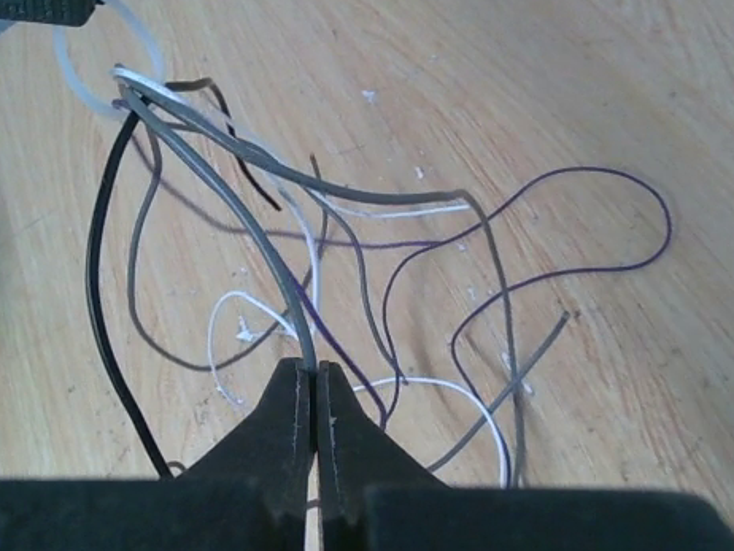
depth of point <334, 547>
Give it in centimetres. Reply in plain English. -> From where the picture was taken, point <334, 547> is about 4.5 cm away.
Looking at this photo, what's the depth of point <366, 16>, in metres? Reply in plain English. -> Point <366, 16> appears at a camera distance of 0.409 m.
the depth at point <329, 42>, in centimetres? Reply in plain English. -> Looking through the camera, point <329, 42> is about 41.1 cm away.
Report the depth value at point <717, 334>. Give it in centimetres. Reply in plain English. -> Along the camera's viewing axis, point <717, 334> is 27.6 cm out.
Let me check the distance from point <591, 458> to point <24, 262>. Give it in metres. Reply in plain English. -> The 3D distance between point <591, 458> and point <24, 262> comes to 0.378 m.
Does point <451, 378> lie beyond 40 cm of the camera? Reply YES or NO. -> NO
